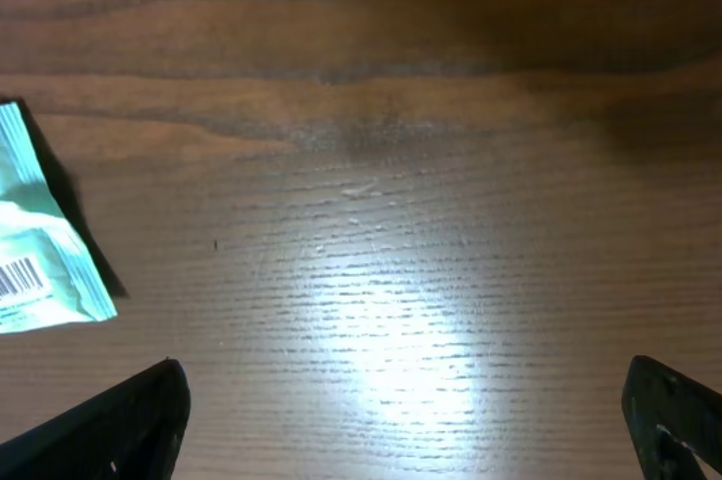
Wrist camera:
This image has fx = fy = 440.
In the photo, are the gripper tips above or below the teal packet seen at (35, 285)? below
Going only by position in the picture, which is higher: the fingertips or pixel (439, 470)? the fingertips
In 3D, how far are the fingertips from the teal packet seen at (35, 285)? ~158 millimeters
